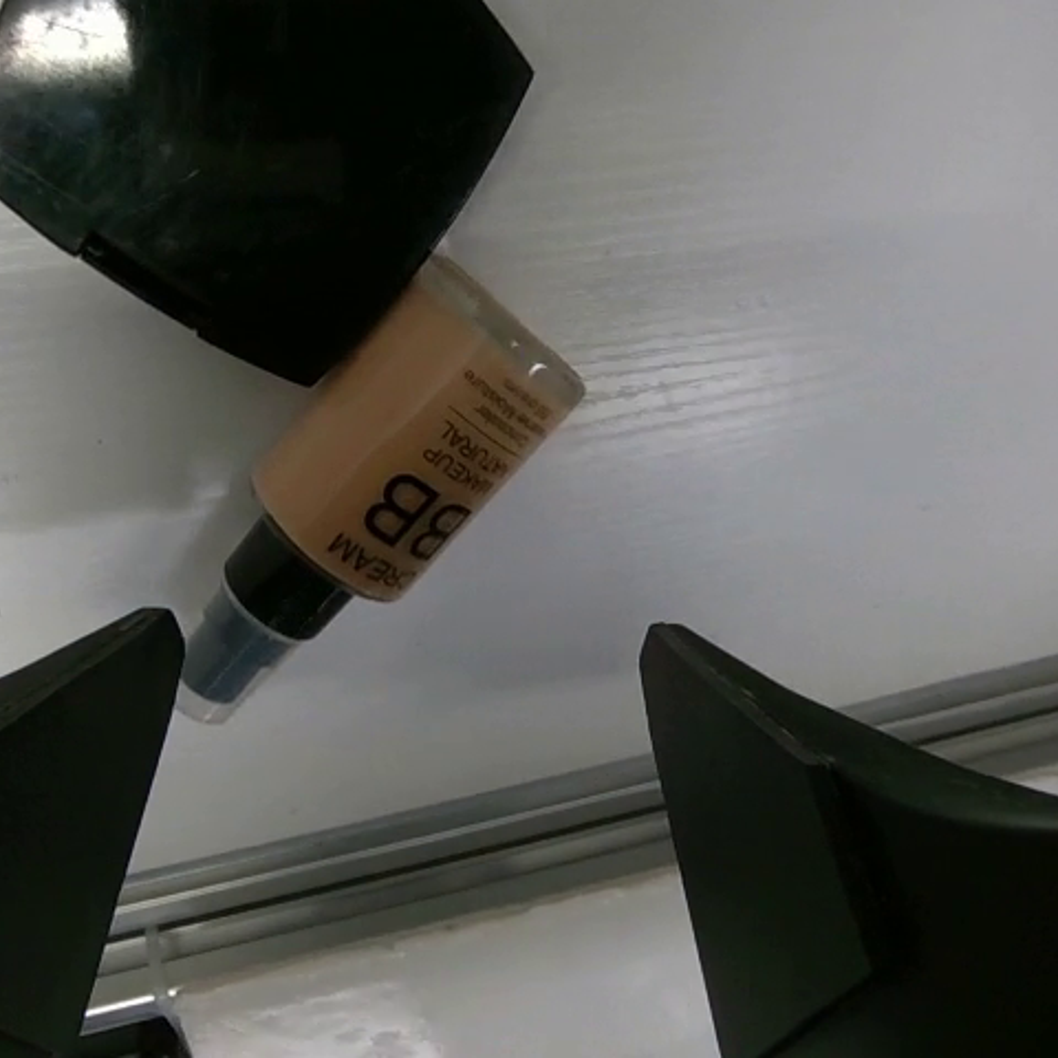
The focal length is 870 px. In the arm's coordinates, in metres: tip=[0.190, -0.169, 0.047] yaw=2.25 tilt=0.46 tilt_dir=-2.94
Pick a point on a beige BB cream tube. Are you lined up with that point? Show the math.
Beige BB cream tube: pixel (408, 463)
Where the gripper would land: (398, 611)
Error right in the image: about 0.002 m
Error up in the image: about 0.029 m
Image right, in the arm's axes = (cos(yaw), sin(yaw)) = (cos(2.25), sin(2.25)) = (-0.628, 0.778)
Image up, in the arm's axes = (-sin(yaw), cos(yaw)) = (-0.778, -0.628)
Move = error right * image right + error up * image up = 0.002 * (-0.628, 0.778) + 0.029 * (-0.778, -0.628) = (-0.024, -0.017) m
Goal = tip + move = (0.190, -0.169) + (-0.024, -0.017) = (0.166, -0.186) m
Distance to move = sqrt((-0.024)^2 + (-0.017)^2) = 0.029 m
Lined up (within 0.02 m)? 0.029 >= 0.02, so no
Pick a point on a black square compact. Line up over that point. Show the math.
Black square compact: pixel (243, 155)
Where the gripper would land: (398, 611)
Error right in the image: about -0.020 m
Error up in the image: about 0.075 m
Image right, in the arm's axes = (cos(yaw), sin(yaw)) = (cos(2.25), sin(2.25)) = (-0.628, 0.778)
Image up, in the arm's axes = (-sin(yaw), cos(yaw)) = (-0.778, -0.628)
Move = error right * image right + error up * image up = -0.020 * (-0.628, 0.778) + 0.075 * (-0.778, -0.628) = (-0.046, -0.063) m
Goal = tip + move = (0.190, -0.169) + (-0.046, -0.063) = (0.144, -0.232) m
Distance to move = sqrt((-0.046)^2 + (-0.063)^2) = 0.078 m
Lined up already (within 0.02 m)? 0.078 >= 0.02, so no
